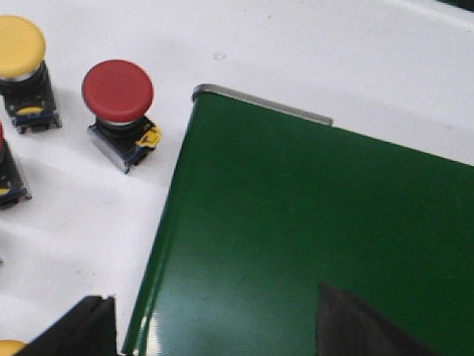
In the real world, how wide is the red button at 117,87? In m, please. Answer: 0.037
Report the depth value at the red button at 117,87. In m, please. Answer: 0.267
